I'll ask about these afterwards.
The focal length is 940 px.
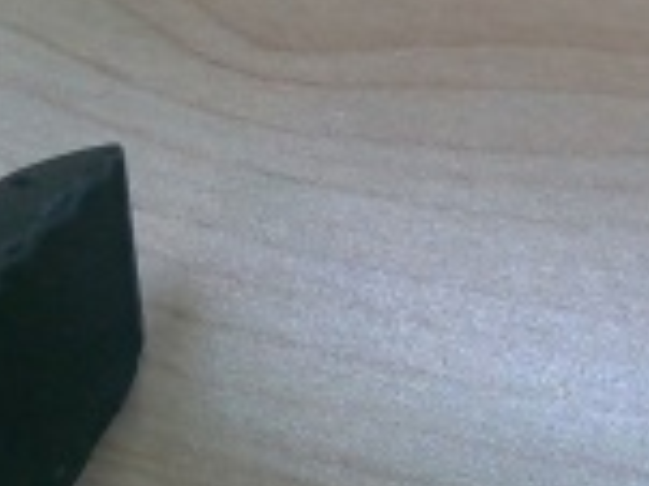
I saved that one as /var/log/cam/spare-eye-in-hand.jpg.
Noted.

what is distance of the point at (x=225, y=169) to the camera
4.5 inches
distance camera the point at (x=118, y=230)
3.5 inches
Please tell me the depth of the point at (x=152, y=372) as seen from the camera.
4.2 inches
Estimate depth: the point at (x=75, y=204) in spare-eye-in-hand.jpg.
3.2 inches
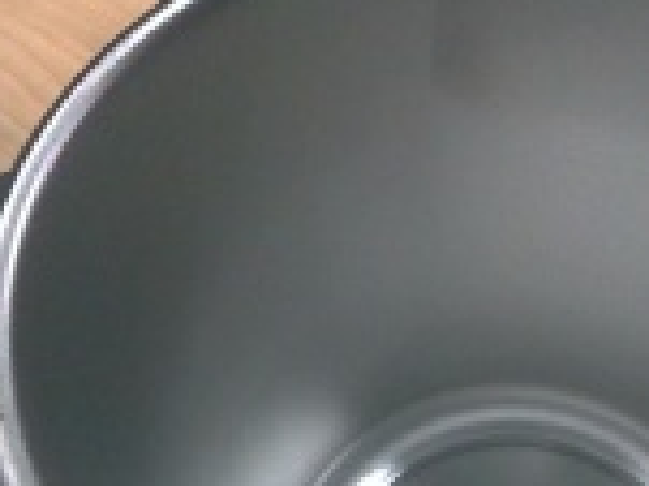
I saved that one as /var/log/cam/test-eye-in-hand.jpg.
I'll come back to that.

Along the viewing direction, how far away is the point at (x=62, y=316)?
3.1 inches
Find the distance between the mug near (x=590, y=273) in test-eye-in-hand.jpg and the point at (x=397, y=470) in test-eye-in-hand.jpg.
1.4 inches
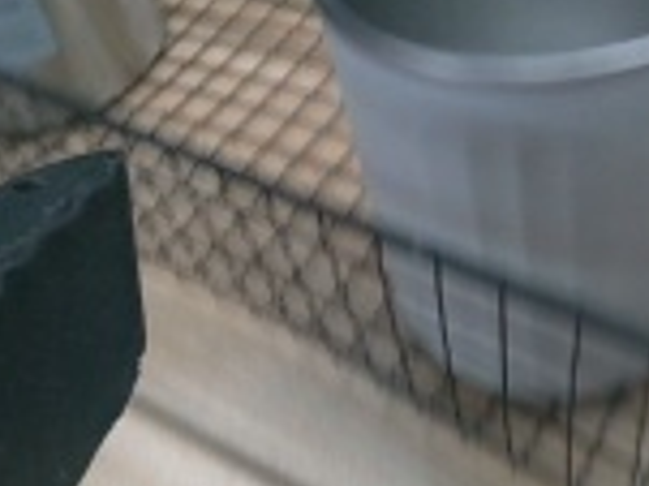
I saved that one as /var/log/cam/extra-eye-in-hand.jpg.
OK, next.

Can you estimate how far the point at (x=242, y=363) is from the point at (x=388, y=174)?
3.2 inches
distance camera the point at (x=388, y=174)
7.2 inches
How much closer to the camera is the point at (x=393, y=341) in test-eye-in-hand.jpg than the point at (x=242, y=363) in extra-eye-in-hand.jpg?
5.0 inches
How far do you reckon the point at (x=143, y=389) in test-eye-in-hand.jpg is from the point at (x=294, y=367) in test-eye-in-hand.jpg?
0.9 inches
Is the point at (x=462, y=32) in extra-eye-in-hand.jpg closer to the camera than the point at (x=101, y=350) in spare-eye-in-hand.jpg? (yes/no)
No
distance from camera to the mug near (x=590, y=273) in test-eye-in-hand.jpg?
4.4 inches
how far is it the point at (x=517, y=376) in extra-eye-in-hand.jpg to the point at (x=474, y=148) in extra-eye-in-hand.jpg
2.8 inches
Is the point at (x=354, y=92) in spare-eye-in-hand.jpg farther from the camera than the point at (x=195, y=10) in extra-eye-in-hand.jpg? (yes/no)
No
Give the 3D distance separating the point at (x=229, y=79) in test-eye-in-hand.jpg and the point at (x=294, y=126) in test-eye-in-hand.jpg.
0.4 inches
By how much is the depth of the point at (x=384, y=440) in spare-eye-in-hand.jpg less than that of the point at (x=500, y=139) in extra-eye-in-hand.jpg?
2.3 inches
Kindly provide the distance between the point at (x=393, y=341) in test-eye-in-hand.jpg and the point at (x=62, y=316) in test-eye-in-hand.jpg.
2.0 inches
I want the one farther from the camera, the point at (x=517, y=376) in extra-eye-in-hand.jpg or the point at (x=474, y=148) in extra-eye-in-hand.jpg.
The point at (x=517, y=376) in extra-eye-in-hand.jpg
